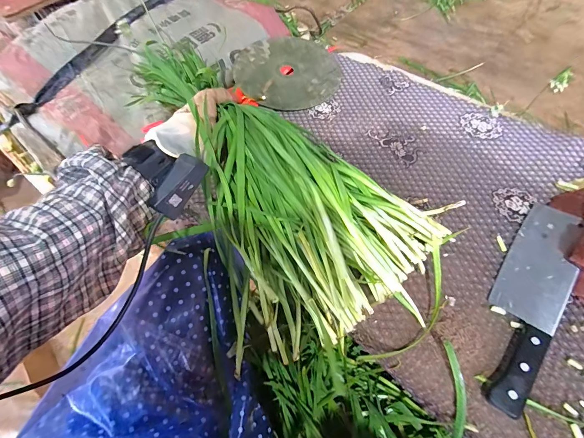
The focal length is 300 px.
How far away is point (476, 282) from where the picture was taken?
1.205 feet

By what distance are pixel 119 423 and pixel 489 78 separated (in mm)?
1366

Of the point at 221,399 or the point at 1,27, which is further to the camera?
the point at 1,27

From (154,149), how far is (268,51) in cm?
40.0

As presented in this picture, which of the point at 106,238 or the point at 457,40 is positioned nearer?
the point at 106,238

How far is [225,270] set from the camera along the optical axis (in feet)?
1.297

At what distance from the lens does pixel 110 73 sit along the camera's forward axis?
554mm

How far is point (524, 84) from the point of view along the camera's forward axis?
1.041 metres

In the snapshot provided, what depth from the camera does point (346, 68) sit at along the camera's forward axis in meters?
0.596

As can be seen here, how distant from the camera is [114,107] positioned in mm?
525

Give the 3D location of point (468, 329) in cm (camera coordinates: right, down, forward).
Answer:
(20.1, 12.6, 34.2)

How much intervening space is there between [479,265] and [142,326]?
416 mm

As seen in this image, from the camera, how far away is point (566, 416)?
29.4 cm

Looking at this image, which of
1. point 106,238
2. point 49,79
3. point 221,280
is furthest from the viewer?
point 49,79

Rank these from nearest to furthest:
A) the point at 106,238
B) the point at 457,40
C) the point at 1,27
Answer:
the point at 106,238
the point at 457,40
the point at 1,27

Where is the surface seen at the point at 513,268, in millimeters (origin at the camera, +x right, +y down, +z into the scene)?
(271, 60, 367)

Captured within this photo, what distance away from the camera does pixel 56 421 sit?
331 millimetres

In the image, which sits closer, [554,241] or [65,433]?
[65,433]

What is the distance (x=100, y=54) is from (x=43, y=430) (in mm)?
614

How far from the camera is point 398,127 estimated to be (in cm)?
50.7

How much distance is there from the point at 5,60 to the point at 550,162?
96.2 centimetres

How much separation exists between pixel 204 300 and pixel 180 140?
7.66 inches

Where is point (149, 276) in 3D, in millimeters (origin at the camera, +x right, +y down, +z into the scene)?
(-174, 70, 366)
